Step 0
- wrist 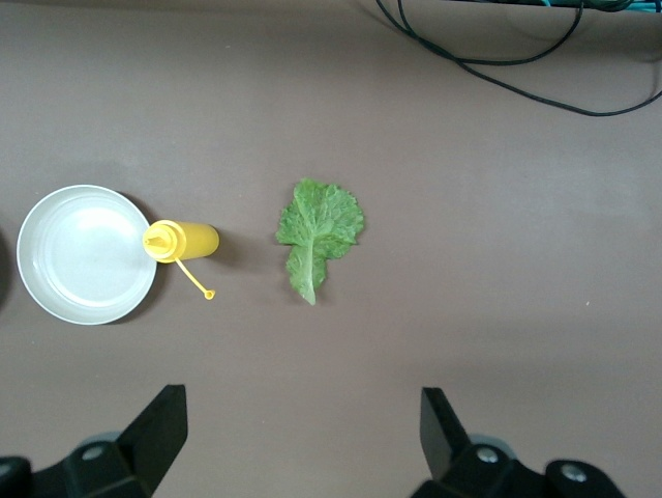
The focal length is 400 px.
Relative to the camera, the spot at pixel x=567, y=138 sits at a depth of 22.7 inches.
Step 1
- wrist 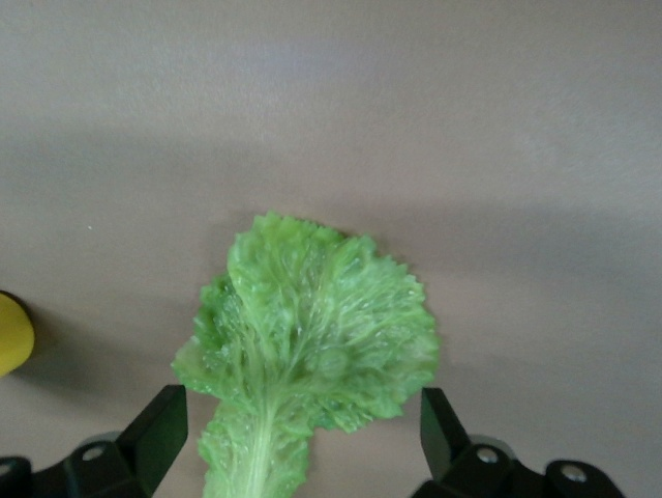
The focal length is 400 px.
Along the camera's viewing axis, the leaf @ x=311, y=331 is 7.3 inches out.
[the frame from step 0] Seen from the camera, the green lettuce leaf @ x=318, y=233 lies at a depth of 22.2 inches.
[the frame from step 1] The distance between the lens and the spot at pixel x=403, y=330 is 7.5 inches.
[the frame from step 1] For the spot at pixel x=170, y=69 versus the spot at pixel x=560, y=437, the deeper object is the spot at pixel x=560, y=437.
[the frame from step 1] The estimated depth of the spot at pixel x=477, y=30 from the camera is 6.6 inches.
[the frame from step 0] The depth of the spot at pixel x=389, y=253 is 23.1 inches.
